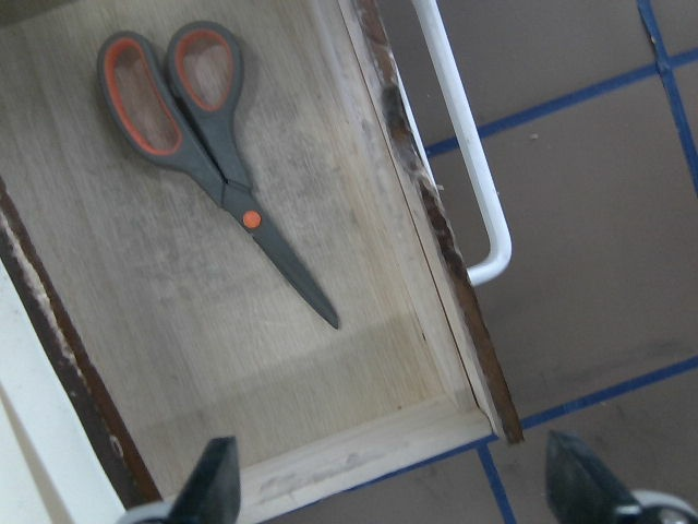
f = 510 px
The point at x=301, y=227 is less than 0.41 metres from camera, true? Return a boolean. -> True
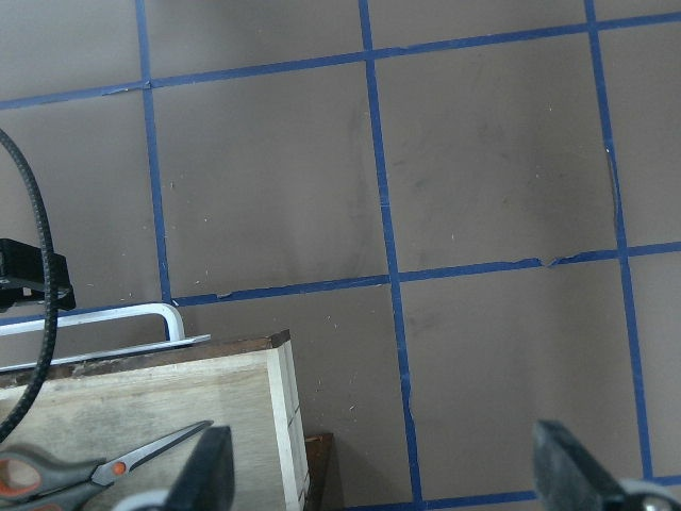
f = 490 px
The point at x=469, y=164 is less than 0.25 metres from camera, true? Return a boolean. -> False
